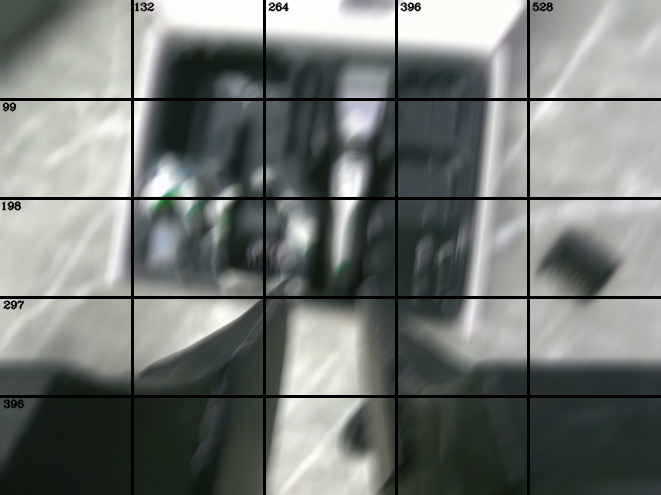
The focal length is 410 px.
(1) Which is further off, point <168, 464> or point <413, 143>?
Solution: point <413, 143>
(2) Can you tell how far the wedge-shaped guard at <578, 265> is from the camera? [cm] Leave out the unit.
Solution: 32.3
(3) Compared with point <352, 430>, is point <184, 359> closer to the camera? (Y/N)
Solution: Y
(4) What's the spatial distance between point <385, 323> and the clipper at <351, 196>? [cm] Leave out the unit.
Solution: 20.8
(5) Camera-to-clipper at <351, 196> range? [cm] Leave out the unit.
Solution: 30.5
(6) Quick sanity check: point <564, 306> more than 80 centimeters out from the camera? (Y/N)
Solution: N
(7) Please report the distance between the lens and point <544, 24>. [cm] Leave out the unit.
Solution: 34.8
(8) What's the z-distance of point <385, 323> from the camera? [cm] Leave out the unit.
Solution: 10.5
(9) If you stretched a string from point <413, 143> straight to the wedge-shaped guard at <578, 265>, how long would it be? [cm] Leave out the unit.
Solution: 16.6
